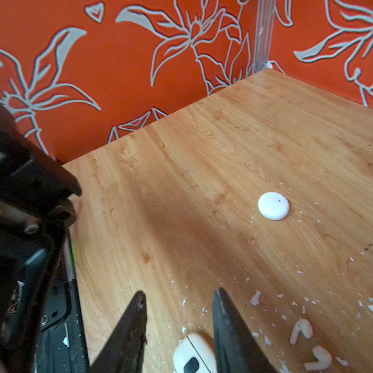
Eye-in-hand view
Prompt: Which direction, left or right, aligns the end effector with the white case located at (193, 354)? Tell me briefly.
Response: Going by the photo, right.

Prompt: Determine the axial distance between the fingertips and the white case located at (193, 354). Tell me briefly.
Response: 70 millimeters ahead.

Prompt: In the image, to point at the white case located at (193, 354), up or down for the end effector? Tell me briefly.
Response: Shift down.

